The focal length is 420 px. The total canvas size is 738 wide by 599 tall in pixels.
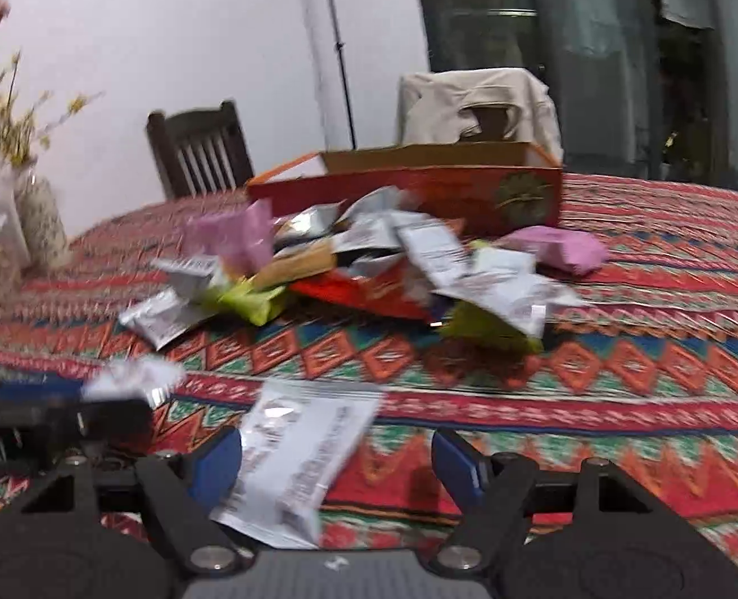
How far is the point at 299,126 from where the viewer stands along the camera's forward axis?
1.63 meters

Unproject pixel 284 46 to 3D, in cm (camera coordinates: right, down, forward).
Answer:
(-32.3, -105.0, 147.9)

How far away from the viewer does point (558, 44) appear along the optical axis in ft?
6.14

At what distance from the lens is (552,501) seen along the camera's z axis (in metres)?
0.08

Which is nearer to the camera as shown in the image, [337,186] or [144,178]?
[337,186]

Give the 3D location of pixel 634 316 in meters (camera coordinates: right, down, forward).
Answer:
(0.179, 0.007, 0.241)

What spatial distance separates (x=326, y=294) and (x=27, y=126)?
62.1cm

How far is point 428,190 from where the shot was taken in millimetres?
385

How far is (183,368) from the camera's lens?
0.24 metres

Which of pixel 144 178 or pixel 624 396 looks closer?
pixel 624 396

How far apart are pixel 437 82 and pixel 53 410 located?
1.36m

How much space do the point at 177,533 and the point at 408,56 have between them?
2.03 meters

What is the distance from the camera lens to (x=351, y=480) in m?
0.16

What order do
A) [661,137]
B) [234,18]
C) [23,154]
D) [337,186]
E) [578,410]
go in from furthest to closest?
[661,137], [234,18], [23,154], [337,186], [578,410]

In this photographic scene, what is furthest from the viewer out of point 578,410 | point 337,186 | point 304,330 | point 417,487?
point 337,186

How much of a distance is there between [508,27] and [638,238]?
208.8 cm

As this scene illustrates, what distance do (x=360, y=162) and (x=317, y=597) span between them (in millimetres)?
614

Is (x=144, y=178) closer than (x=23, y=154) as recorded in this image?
No

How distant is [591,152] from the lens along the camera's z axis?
2100 millimetres

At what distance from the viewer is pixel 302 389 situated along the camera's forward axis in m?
0.20

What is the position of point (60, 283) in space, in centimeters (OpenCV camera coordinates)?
(-41.4, -3.1, 45.7)

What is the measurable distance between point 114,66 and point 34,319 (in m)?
0.73

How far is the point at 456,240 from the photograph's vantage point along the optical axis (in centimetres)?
27.4
